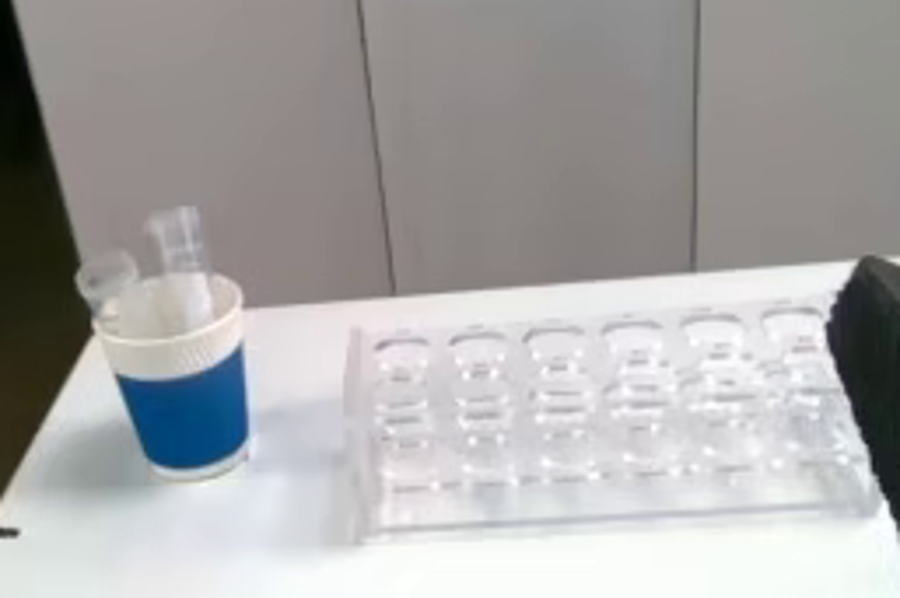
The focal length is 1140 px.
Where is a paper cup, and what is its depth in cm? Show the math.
Position in the image: (180, 372)
Edge pixels: (127, 411), (244, 364)
Size in pixels = √((244 − 127)² + (411 − 364)²) = 126 px
Actual size ≈ 6.5 cm
Distance = focal length × actual size ÷ size in pixels = 1140 × 6.5 ÷ 126 = 58.8 cm
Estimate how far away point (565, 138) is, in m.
1.425
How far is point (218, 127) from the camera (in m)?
1.380
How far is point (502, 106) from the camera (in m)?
1.409
